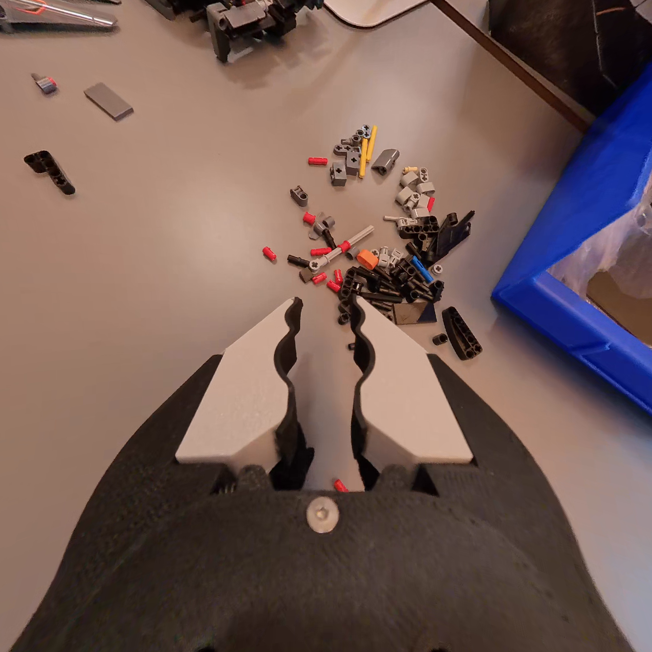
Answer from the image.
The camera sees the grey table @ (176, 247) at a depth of 18.9 centimeters.
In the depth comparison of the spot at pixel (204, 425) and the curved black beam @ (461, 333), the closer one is the spot at pixel (204, 425).
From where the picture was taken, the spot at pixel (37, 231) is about 17.6 centimeters away.
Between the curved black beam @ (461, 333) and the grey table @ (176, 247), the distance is 21.0 centimeters.
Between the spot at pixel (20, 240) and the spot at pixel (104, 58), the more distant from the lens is the spot at pixel (104, 58).
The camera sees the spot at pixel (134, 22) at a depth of 23.3 centimeters.
